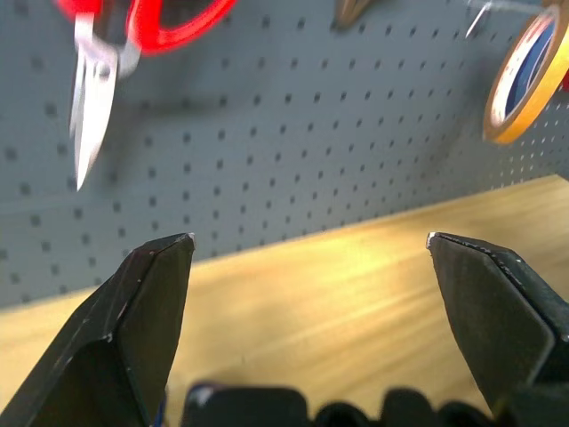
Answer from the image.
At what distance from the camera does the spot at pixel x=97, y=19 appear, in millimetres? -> 148 millimetres
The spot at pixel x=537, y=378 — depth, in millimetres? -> 63 millimetres
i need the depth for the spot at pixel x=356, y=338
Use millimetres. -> 262 millimetres
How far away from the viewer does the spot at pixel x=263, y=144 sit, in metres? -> 0.267 metres
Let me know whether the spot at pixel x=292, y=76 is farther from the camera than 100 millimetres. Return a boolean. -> True
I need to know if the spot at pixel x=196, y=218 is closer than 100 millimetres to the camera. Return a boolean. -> False
